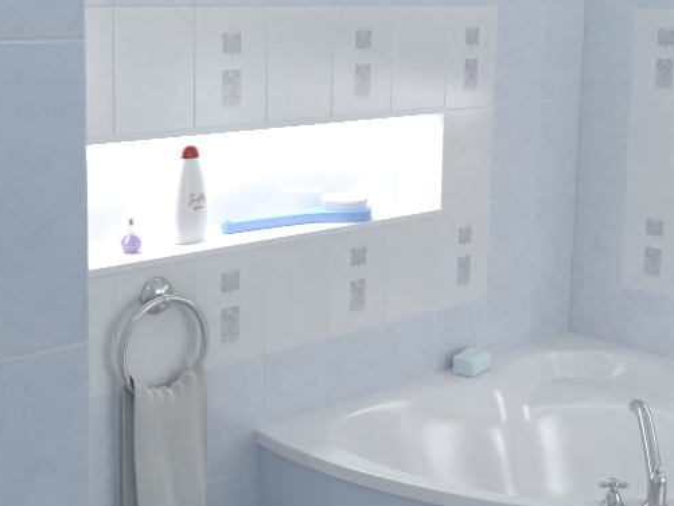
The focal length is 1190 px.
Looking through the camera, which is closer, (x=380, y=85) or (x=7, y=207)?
(x=7, y=207)

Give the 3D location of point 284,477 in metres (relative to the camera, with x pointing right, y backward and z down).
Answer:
(-0.15, -3.45, 0.64)

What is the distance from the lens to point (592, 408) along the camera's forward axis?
403cm

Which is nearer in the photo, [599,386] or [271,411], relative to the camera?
[271,411]

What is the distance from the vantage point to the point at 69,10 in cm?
123

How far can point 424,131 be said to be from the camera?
392cm

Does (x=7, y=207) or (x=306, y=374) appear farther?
(x=306, y=374)

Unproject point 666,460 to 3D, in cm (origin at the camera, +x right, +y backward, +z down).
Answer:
(107, -397, 67)

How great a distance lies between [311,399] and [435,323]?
1.88 feet

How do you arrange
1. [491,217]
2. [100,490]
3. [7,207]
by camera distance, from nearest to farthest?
[7,207] → [100,490] → [491,217]

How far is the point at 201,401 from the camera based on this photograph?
3264 mm

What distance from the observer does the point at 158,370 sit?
10.6 ft

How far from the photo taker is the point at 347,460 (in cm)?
330

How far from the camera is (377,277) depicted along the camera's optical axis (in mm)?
3767

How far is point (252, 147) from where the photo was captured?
356cm

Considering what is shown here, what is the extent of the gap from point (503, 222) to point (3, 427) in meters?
3.06

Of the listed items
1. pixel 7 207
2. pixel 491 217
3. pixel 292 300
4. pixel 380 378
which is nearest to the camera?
pixel 7 207

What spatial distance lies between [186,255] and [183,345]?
0.25 meters

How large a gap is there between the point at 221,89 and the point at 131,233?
46cm

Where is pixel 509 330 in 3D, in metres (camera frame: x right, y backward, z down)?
(0.61, -4.30, 0.27)

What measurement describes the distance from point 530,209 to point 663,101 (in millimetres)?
591

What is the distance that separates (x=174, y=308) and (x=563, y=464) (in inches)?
59.7

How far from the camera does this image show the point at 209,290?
10.8 ft
